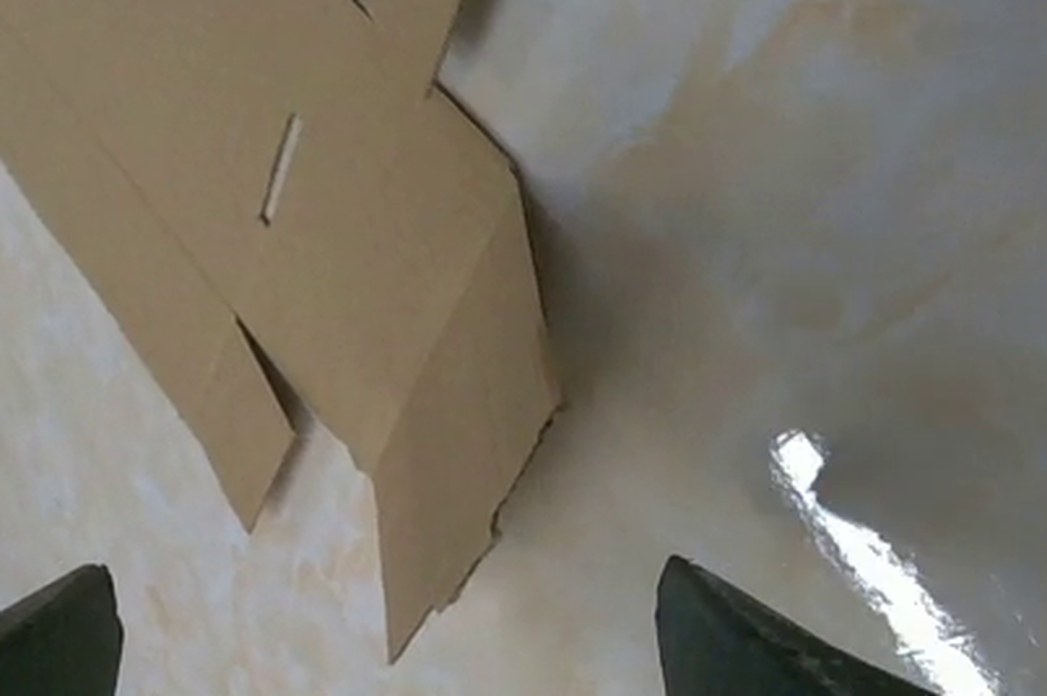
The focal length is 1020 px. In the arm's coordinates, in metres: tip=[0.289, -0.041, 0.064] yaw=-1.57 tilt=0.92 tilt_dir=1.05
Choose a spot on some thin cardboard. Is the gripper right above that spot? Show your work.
Thin cardboard: pixel (188, 16)
Spot straight below the gripper: (620, 473)
Gap right in the image ≈ -0.127 m
Gap up in the image ≈ 0.068 m
Image right, in the arm's axes = (cos(yaw), sin(yaw)) = (cos(-1.57), sin(-1.57)) = (0.001, -1.000)
Image up, in the arm's axes = (-sin(yaw), cos(yaw)) = (1.000, 0.001)
Move = gap right * image right + gap up * image up = -0.127 * (0.001, -1.000) + 0.068 * (1.000, 0.001) = (0.068, 0.127) m
Target = tip + move = (0.289, -0.041) + (0.068, 0.127) = (0.357, 0.086) m
Distance to move = sqrt(0.068^2 + 0.127^2) = 0.144 m
Lined up (within 0.02 m)? 0.144 >= 0.02, so no
